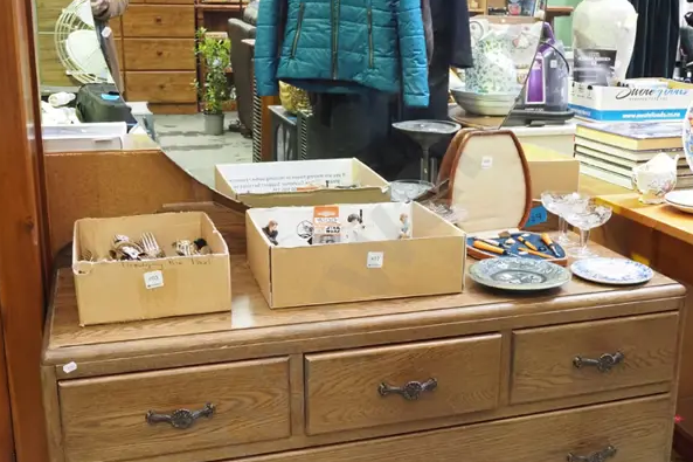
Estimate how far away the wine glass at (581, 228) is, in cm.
166.1
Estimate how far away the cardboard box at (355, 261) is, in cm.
150.1
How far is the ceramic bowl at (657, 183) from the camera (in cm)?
190.9
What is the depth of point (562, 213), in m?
1.681
